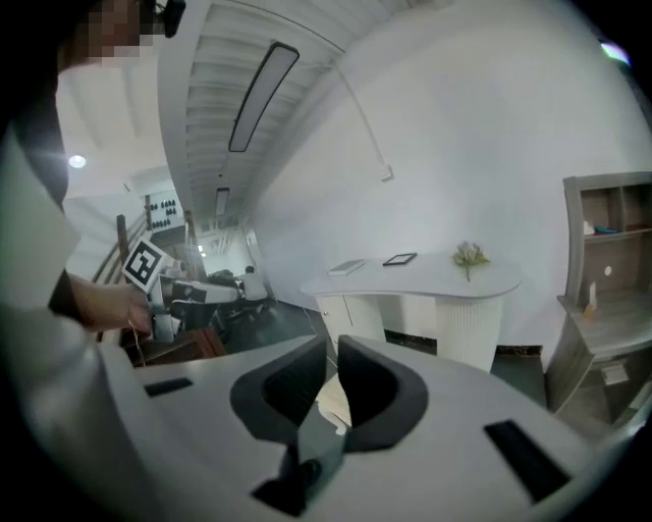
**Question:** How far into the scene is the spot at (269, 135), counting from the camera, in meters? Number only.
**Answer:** 1.659

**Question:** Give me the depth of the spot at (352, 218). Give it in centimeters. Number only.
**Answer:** 126.0

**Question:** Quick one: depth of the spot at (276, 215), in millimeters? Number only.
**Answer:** 2164

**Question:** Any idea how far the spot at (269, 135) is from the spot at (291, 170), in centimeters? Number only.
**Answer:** 71.9

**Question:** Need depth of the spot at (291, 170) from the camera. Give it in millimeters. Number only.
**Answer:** 1655

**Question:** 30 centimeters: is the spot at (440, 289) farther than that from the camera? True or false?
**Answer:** true

